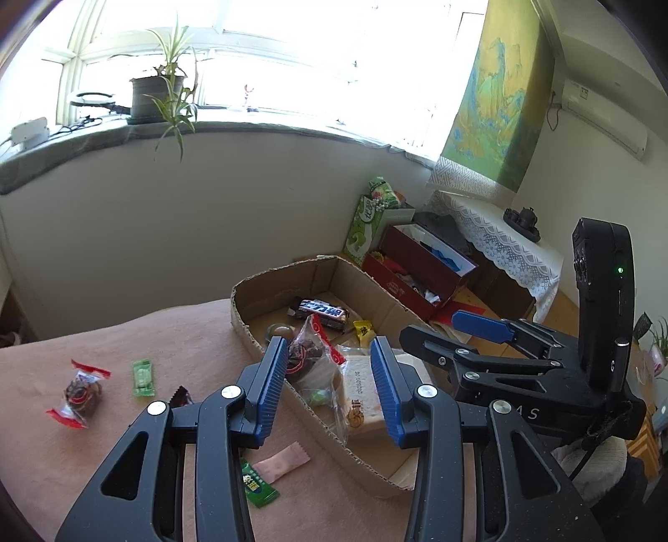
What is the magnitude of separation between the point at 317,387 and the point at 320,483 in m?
0.099

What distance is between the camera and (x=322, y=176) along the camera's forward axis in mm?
735

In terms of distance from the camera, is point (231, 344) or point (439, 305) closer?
point (231, 344)

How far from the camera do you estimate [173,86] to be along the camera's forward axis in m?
0.314

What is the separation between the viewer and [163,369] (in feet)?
0.717

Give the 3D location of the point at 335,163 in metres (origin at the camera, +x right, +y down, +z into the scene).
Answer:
(0.019, -0.347, 0.730)

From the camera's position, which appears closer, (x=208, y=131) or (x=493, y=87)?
(x=208, y=131)

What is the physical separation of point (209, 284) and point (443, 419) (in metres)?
0.784

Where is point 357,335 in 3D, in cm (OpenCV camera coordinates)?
(3.6, 7.4, 32.1)

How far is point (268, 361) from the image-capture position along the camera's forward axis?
0.099 metres

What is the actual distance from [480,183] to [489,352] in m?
1.005

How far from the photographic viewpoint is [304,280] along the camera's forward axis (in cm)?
34.1

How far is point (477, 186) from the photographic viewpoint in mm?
1237

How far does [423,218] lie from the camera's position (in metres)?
1.012

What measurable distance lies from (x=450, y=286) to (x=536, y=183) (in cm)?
175.5

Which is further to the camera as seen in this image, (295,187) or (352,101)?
(352,101)

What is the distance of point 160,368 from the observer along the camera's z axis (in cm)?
21.9

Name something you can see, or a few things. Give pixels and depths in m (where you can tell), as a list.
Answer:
- bagged pastry [309, 355]: 0.228 m
- red-wrapped pastry [79, 394]
- green candy [143, 377]: 0.199 m
- pink sachet [282, 461]: 0.181 m
- green packet [259, 488]: 0.154 m
